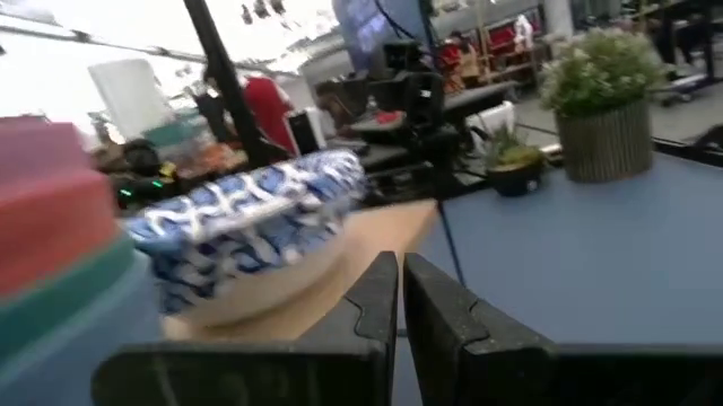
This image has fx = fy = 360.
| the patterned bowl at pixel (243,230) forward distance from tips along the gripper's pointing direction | 0.07 m |
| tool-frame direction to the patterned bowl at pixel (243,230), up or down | down |
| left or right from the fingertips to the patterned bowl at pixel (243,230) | left |
